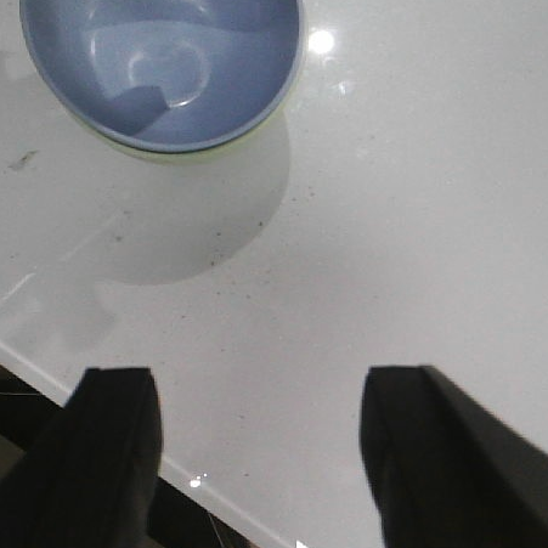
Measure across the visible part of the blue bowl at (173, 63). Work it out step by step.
Physical span ~ 12.6 cm
Opposite edges: (35, 63), (297, 63)
Span in the image = 297 - 35 = 262 px
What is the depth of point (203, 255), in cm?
34.4
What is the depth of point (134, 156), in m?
0.31
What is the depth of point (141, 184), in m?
0.35
